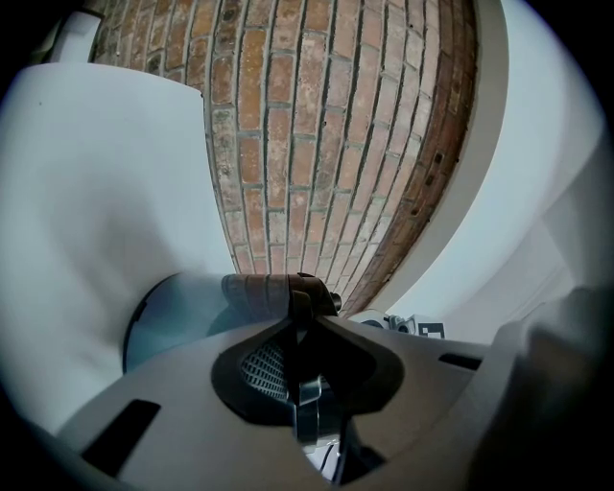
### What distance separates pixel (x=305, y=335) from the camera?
About 10.2 cm.

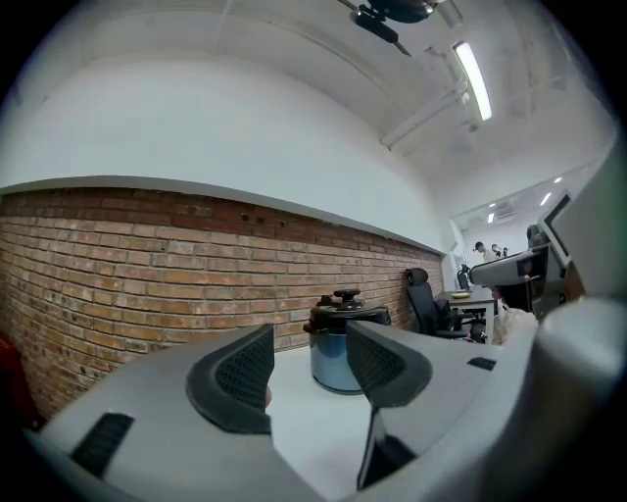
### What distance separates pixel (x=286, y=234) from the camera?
About 76.3 cm.

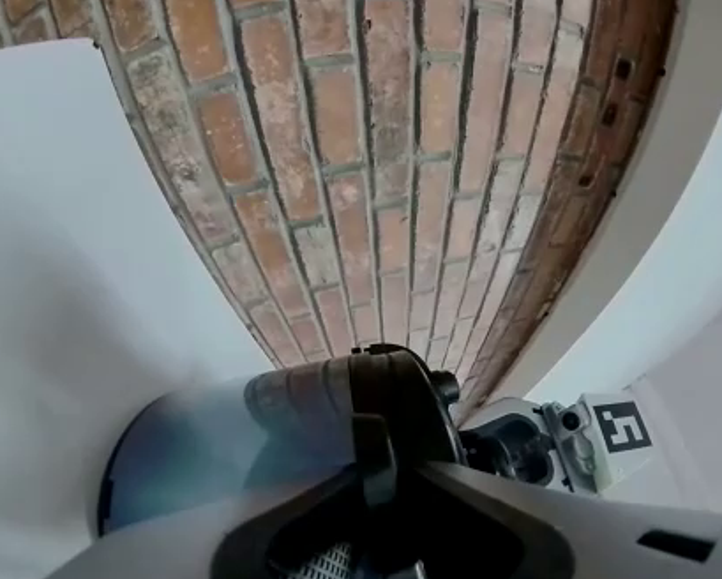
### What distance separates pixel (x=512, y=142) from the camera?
About 31.4 cm.

